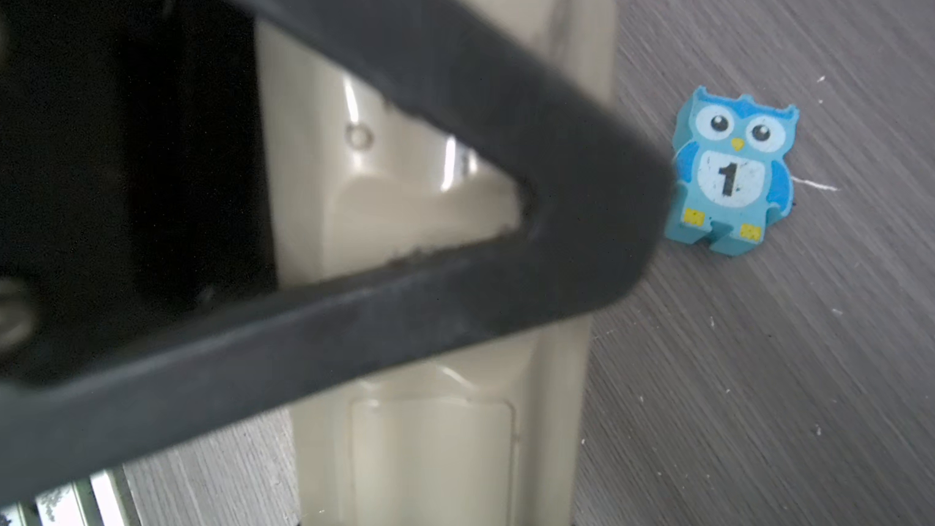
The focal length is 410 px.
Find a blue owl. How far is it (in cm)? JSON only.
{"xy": [735, 137], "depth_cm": 19.7}
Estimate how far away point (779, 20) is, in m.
0.225
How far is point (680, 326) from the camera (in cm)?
20.1
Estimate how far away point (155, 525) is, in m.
0.209
